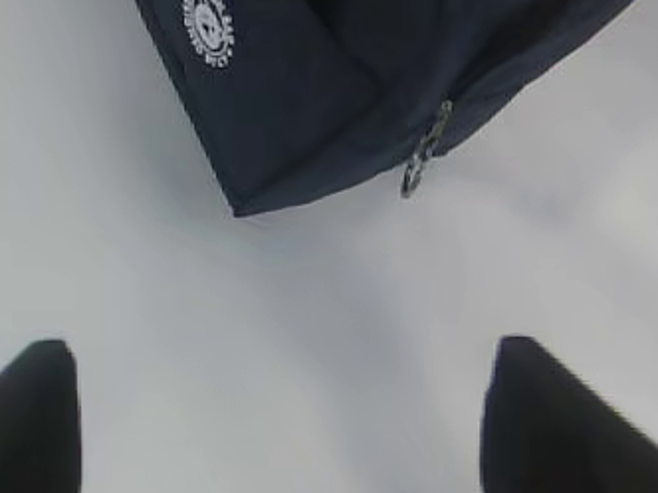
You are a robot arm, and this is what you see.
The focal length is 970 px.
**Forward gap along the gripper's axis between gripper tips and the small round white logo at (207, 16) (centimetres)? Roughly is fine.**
~26 cm

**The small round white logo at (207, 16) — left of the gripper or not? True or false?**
True

